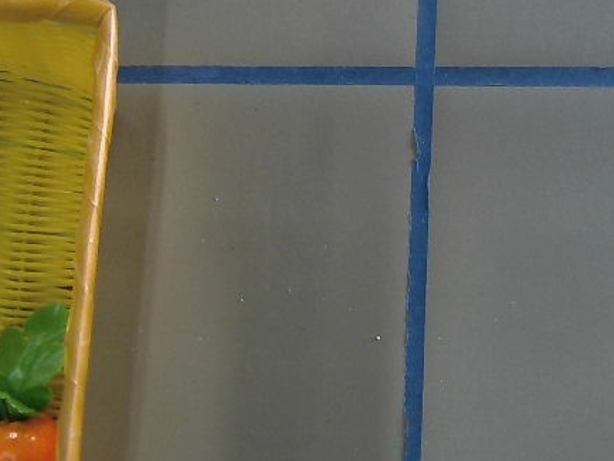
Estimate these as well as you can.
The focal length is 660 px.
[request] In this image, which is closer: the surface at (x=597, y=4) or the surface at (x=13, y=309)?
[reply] the surface at (x=597, y=4)
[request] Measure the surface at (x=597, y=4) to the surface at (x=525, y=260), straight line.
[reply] 138 millimetres
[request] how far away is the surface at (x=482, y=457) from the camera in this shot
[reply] 346 millimetres
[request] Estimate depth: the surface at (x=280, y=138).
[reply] 361 millimetres
